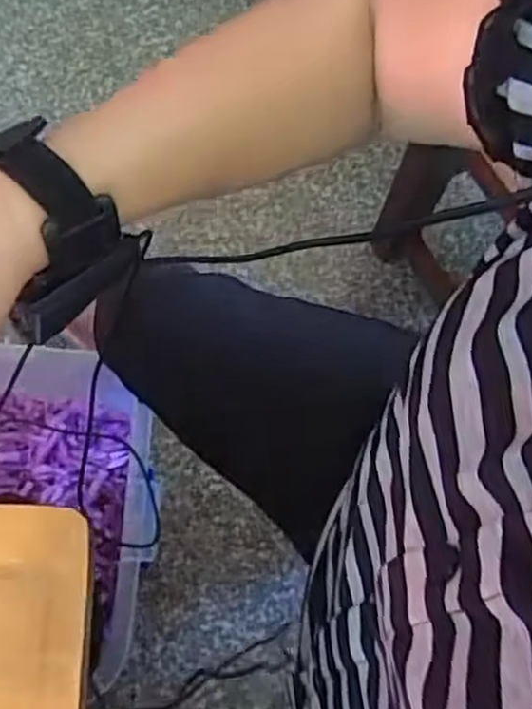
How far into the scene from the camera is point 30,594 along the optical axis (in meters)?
0.322

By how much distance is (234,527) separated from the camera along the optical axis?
105.8cm

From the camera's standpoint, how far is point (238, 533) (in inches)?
41.57

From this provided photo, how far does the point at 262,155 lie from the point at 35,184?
0.106 meters

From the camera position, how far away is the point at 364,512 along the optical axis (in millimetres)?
366

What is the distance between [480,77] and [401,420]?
14.5cm

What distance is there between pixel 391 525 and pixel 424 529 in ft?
0.094

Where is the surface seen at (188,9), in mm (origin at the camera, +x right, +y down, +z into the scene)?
(-146, -647, 1306)

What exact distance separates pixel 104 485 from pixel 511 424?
2.414 ft

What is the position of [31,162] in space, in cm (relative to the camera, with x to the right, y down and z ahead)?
(-9.9, -8.2, 29.9)

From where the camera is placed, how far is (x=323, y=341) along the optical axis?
0.673 metres

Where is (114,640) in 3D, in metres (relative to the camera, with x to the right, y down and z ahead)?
(-0.180, 0.324, 0.901)

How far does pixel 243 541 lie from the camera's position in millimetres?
1052

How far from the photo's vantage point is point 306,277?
1.158 meters

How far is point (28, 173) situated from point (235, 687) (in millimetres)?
857

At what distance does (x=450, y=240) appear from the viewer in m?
1.212

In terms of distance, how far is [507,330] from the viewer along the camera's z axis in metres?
0.269
